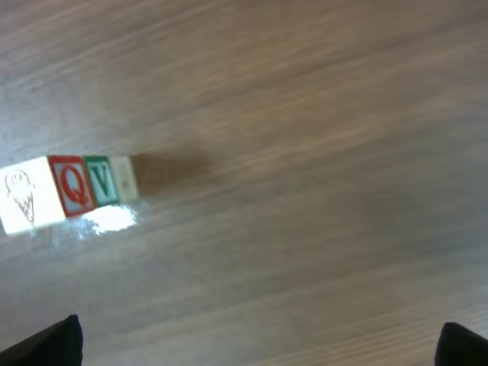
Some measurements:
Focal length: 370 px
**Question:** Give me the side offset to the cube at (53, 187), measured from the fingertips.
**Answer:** 0.089 meters to the left.

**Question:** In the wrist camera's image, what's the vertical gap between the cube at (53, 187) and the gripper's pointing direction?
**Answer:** 0.011 meters up.

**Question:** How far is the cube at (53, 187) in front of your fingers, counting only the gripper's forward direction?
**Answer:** Roughly 0.075 meters.

